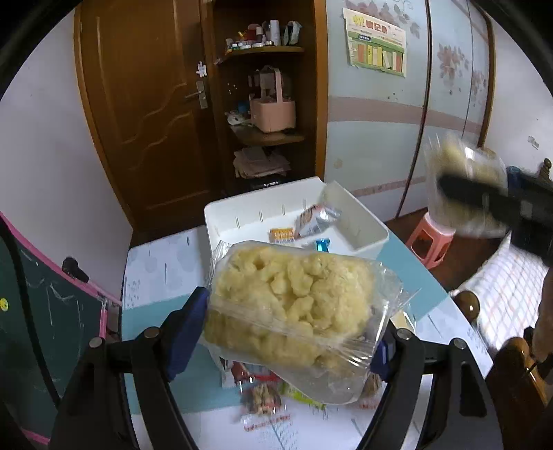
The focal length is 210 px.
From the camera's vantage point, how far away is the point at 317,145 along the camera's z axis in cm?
85.3

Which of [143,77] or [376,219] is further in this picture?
[143,77]

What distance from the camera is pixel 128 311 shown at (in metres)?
0.353

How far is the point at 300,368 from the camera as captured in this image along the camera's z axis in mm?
74

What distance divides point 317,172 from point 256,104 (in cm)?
44.8

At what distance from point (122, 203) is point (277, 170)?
1.170 metres

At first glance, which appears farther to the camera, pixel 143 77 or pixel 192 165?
pixel 192 165

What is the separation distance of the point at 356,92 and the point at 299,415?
1.081 metres

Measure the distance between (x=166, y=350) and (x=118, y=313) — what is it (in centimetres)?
125.6

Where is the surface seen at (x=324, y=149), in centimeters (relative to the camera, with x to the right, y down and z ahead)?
(22.2, -38.3, 87.8)

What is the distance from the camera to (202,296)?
0.094 metres

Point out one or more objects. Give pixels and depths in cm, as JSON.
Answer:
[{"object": "table", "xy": [162, 263], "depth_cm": 44.6}, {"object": "loose snacks", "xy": [263, 398], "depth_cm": 22.3}]

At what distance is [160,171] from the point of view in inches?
50.47

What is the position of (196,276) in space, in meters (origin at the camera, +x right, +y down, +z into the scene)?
(-0.164, 0.086, 0.419)

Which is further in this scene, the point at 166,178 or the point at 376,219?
the point at 166,178

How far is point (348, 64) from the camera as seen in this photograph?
63.7 cm

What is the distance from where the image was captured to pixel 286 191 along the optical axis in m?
0.499

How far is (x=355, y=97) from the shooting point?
759 mm
